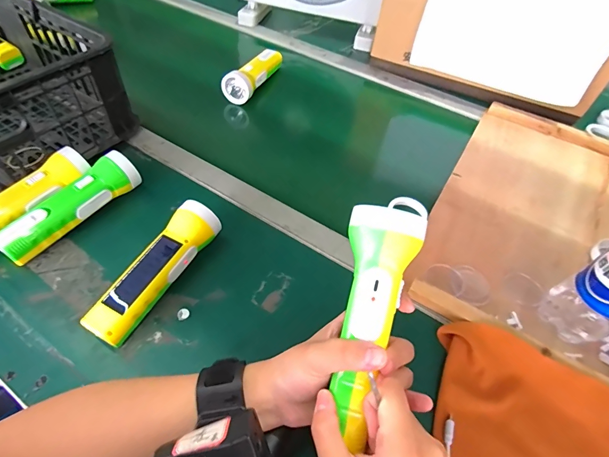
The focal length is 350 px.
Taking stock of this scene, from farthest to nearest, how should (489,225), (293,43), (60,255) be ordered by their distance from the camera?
(293,43) → (489,225) → (60,255)

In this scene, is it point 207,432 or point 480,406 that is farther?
point 480,406

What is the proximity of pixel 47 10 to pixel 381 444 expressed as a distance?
671 millimetres

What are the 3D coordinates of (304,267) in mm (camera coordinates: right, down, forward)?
(0, 46, 421)

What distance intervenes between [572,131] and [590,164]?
77 mm

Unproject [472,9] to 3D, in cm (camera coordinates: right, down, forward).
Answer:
(29.1, -38.1, 61.9)

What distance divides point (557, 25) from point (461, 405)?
61.7 cm

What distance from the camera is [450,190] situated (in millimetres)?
528

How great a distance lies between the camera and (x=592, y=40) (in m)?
0.571

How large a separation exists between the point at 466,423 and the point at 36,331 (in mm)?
426

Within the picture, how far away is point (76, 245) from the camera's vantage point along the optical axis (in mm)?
417

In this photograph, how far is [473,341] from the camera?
364 millimetres

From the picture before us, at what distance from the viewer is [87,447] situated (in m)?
0.242

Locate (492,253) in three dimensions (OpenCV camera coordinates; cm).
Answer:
(24.3, 3.2, 46.2)

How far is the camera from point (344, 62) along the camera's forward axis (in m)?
0.779

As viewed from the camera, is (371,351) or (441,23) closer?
(371,351)

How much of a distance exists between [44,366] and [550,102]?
32.40 inches

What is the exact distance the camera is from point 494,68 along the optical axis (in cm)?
65.7

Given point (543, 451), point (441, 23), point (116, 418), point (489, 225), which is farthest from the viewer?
point (441, 23)

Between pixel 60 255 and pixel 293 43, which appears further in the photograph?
pixel 293 43

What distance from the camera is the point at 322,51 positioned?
785 mm

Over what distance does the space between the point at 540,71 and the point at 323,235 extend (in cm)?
51.0

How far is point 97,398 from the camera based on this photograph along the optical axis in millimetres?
261
